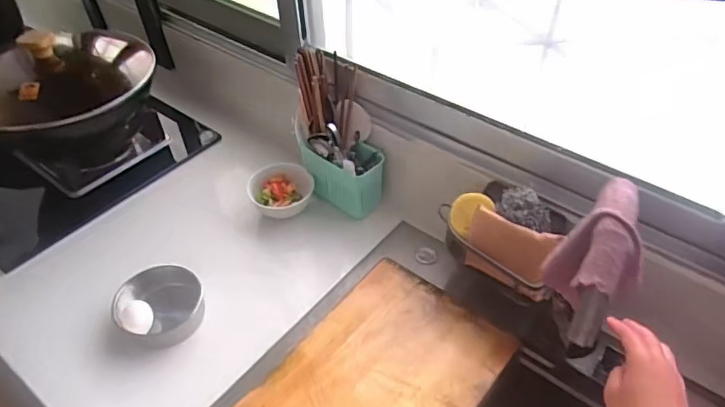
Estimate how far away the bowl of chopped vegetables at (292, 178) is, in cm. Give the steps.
Opposite edges: (246, 190), (313, 190)
Actual span ≈ 11.7 cm
Apparent span = 313 − 246 = 67 px
Focal length ≈ 520 px
Depth = focal length × actual span ÷ apparent span = 520 × 11.7 ÷ 67 = 90.8 cm
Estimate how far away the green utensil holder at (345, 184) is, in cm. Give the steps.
Opposite edges: (302, 163), (384, 163)
Actual span ≈ 13.9 cm
Apparent span = 384 − 302 = 82 px
Depth = focal length × actual span ÷ apparent span = 520 × 13.9 ÷ 82 = 88.1 cm
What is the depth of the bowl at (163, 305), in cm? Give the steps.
Opposite edges: (111, 305), (204, 305)
Actual span ≈ 13.3 cm
Apparent span = 204 − 111 = 93 px
Depth = focal length × actual span ÷ apparent span = 520 × 13.3 ÷ 93 = 74.4 cm
